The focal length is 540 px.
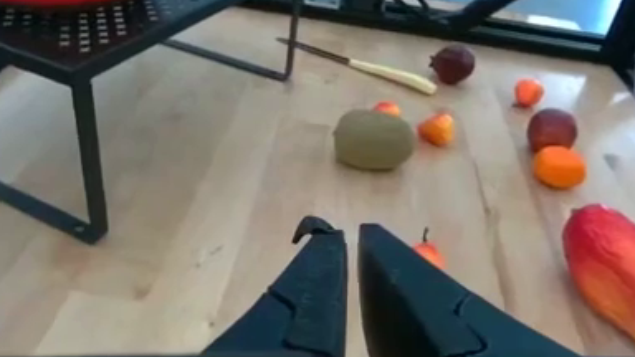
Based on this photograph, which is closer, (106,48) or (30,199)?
(106,48)

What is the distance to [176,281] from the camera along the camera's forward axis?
0.348 metres

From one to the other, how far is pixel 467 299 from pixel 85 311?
0.989 feet

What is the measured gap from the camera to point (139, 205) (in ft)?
1.314

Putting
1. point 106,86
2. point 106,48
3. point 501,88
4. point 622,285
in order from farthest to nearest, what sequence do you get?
point 501,88, point 106,86, point 622,285, point 106,48

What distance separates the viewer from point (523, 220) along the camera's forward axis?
0.447 m

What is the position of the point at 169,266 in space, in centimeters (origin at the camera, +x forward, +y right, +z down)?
(35.7, -9.9, 5.9)

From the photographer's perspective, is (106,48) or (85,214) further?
(85,214)

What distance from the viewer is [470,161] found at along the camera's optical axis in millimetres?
508

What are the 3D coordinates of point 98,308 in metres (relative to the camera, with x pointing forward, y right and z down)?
(0.323, -0.133, 0.079)

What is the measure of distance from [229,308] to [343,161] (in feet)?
0.622

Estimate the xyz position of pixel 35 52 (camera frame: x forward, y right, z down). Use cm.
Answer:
(29.1, -15.9, -7.1)

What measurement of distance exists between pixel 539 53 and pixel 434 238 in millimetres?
456

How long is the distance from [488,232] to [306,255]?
36.7cm

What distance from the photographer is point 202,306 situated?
0.335 m

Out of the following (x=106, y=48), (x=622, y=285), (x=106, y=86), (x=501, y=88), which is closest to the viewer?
(x=106, y=48)

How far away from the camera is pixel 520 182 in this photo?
0.491m

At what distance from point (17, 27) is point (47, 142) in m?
0.156

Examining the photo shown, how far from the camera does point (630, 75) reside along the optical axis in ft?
2.345

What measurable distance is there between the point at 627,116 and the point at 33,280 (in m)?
0.630

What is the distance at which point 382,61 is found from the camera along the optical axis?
66.4 cm

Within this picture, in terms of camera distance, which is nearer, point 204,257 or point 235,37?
point 204,257

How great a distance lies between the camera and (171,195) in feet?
1.357
